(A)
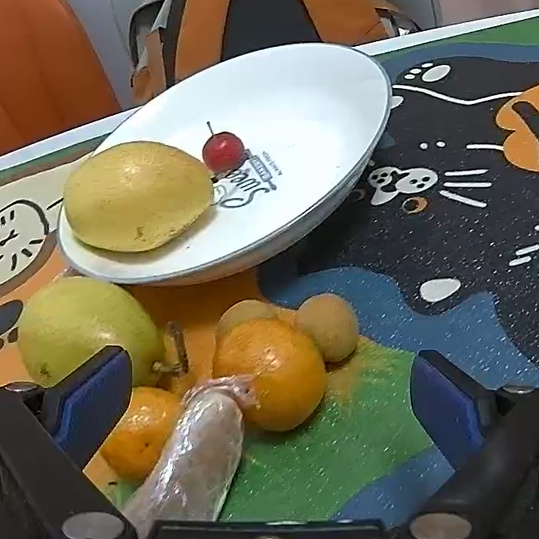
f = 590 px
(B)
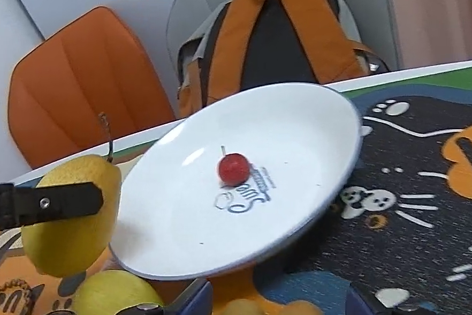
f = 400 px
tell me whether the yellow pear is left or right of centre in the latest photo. left
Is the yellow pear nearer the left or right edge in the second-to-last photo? left
